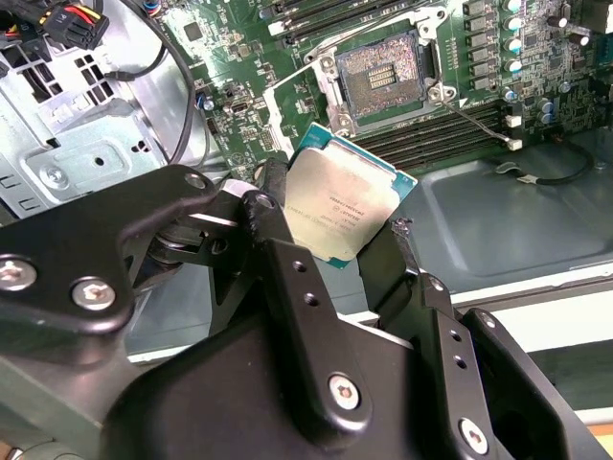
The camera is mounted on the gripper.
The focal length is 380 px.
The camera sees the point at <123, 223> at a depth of 7.8 cm.
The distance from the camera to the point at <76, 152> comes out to 24.0 cm.
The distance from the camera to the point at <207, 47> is 27.6 cm.
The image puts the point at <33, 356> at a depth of 5.6 cm.
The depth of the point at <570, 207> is 24.8 cm.
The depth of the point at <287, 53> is 27.6 cm.
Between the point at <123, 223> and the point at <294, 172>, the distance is 7.1 cm.
